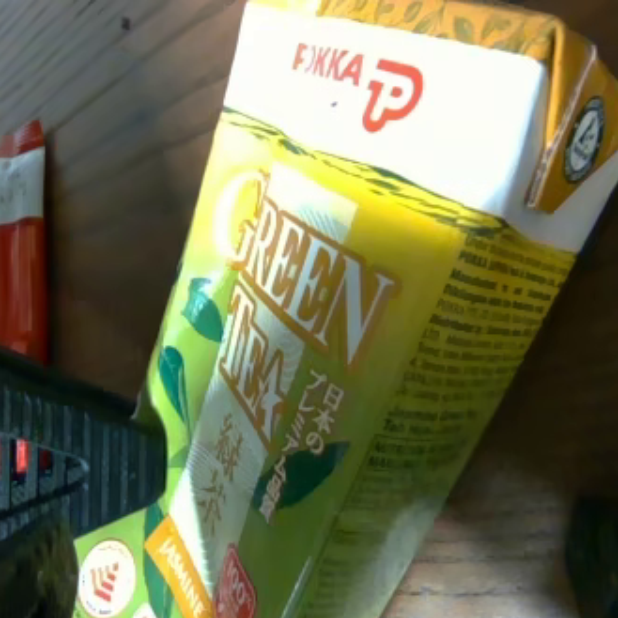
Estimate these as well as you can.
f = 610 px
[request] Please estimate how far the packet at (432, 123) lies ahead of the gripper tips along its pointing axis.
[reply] 0.6 centimeters
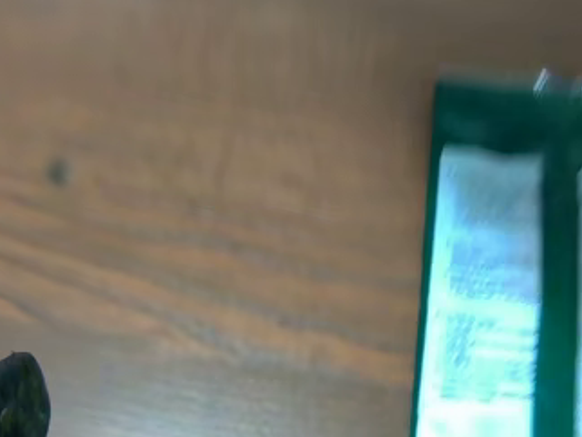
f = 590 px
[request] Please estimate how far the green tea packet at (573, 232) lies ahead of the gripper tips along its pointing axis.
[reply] 17.1 centimeters
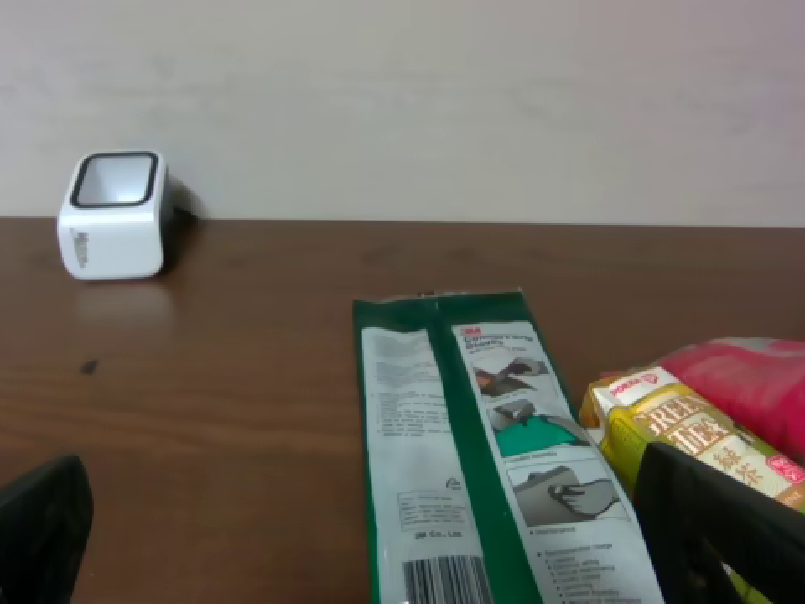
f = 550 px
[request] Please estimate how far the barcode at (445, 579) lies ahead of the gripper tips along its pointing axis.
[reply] 9.5 centimeters
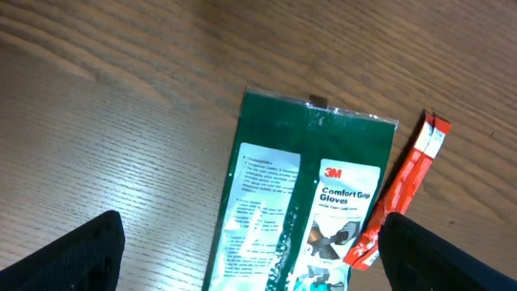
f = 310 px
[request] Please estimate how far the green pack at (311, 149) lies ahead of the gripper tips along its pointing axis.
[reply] 15.0 centimeters
